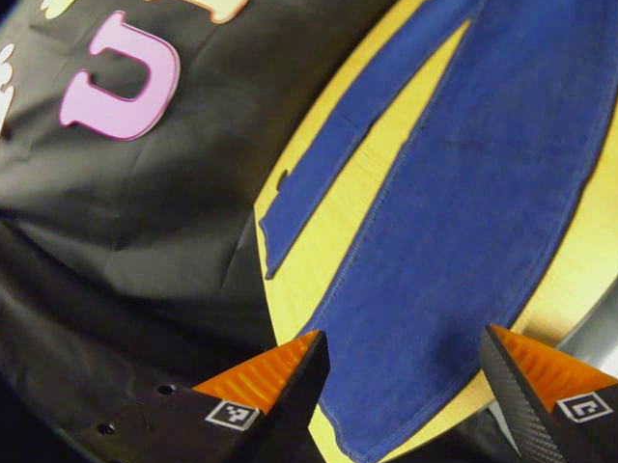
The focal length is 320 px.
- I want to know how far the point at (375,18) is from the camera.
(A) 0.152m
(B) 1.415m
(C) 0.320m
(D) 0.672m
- (D)
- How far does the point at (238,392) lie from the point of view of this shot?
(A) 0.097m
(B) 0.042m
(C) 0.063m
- (A)
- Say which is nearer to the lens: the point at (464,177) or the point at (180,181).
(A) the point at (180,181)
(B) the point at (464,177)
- (B)
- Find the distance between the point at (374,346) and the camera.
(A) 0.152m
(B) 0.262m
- (B)
